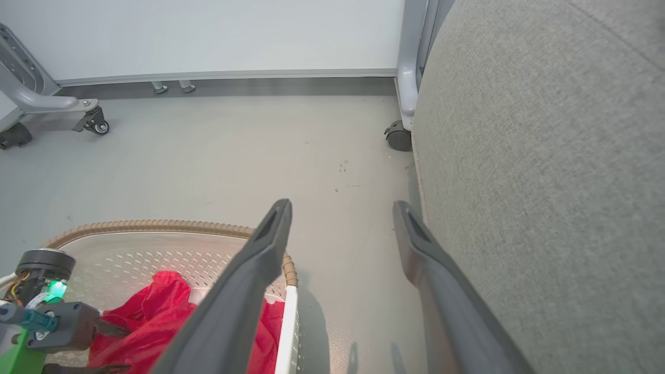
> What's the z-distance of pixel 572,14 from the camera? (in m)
0.133 metres
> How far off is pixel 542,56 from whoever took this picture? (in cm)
13.9 centimetres
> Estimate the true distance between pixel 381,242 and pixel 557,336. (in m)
0.304 metres
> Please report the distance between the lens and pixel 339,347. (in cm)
32.0 centimetres
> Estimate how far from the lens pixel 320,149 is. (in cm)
54.0 centimetres
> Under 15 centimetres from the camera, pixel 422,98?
Nope
